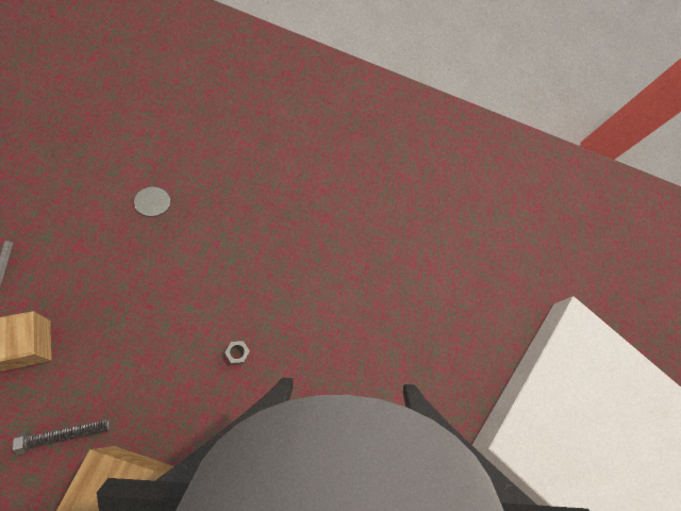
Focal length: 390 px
Looking through the camera, the coin near (152, 201) is about 27 cm away.
The block near (104, 468) is at a depth of 18 cm.
Between the bolt near (46, 438) and the box near (587, 421), the nearer to the camera turns out to be the bolt.
The box near (587, 421) lies at a distance from the coin near (152, 201) of about 33 cm.
The direct distance between the nut near (236, 345) and the bolt near (46, 438) works out to 10 cm.
